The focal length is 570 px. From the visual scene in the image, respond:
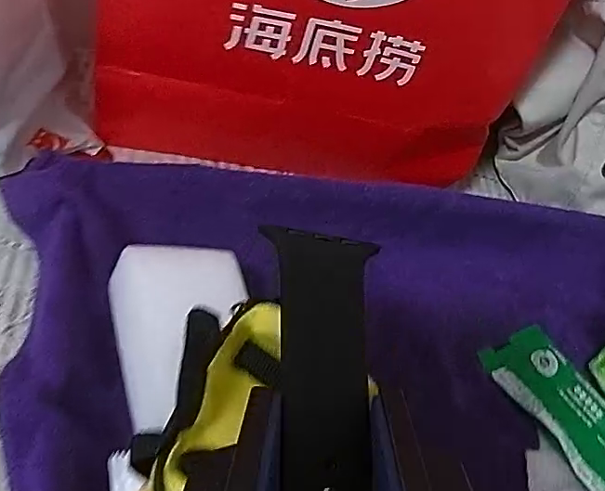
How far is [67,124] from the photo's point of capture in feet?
0.97

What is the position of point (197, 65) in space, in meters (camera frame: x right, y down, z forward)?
(-0.053, -0.090, 0.272)

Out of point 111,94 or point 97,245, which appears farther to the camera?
point 111,94

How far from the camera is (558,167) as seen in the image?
34.5 centimetres

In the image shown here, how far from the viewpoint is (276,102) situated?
0.29m

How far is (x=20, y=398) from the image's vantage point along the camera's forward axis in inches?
6.79

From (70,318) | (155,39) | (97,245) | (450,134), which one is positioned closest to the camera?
(70,318)

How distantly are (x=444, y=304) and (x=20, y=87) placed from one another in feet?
0.81

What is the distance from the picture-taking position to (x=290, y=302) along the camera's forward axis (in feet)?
0.44

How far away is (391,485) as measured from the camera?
8.8 cm

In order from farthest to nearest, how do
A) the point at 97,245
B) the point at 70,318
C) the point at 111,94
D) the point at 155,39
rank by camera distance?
the point at 111,94, the point at 155,39, the point at 97,245, the point at 70,318

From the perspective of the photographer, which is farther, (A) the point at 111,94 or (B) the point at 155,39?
(A) the point at 111,94

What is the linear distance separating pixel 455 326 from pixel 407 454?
20.5 centimetres

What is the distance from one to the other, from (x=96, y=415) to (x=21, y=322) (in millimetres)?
72

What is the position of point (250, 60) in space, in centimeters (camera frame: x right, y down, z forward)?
(-2.6, -9.1, 27.0)

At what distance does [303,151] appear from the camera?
0.31m

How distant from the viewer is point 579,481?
23.5 centimetres

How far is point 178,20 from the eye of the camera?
253mm

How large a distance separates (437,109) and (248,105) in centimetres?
10.1

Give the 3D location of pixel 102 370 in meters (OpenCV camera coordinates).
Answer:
(-0.075, 0.047, 0.202)

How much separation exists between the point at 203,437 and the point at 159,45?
0.19 m

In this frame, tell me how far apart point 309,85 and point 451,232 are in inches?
4.39

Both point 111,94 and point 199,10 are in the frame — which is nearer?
point 199,10
